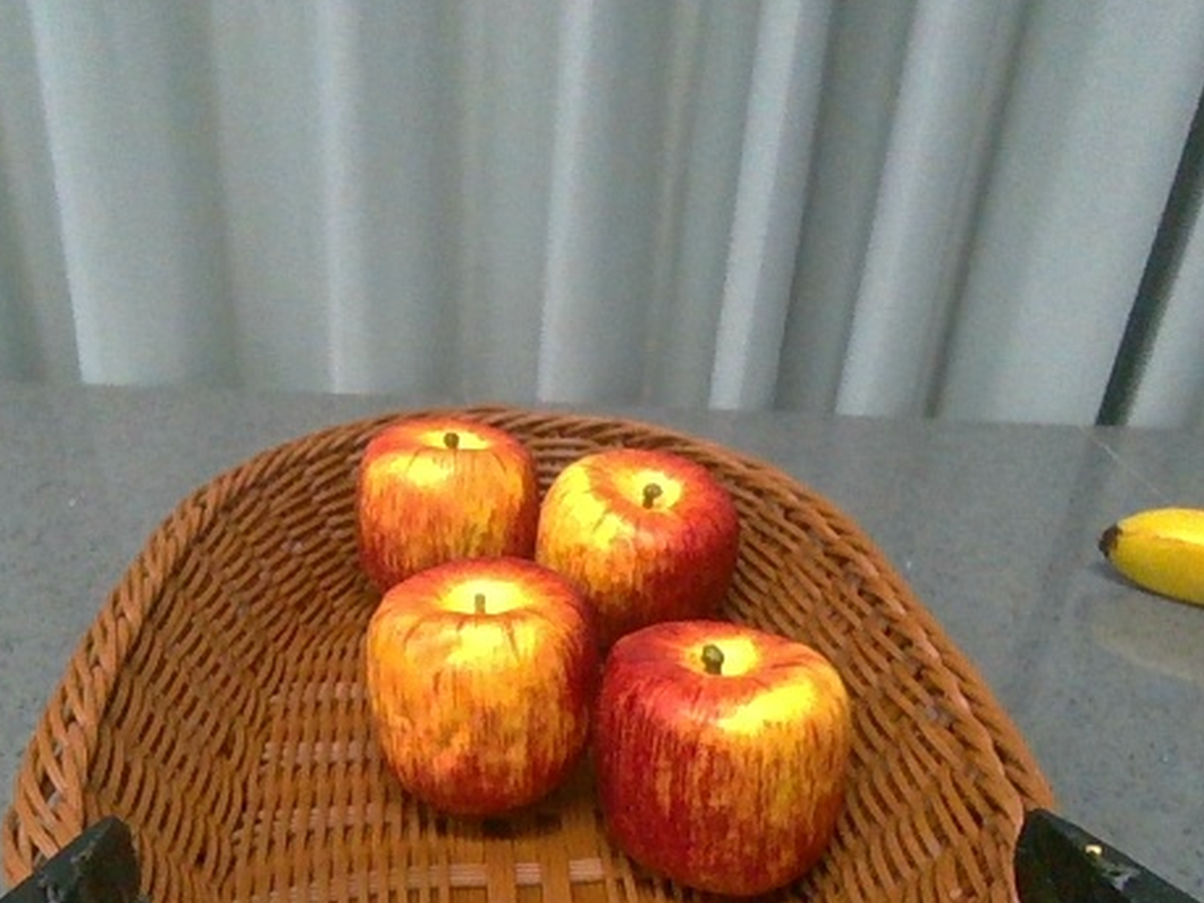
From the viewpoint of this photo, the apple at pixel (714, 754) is 0.251 meters away.
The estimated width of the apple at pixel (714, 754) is 0.064 meters.
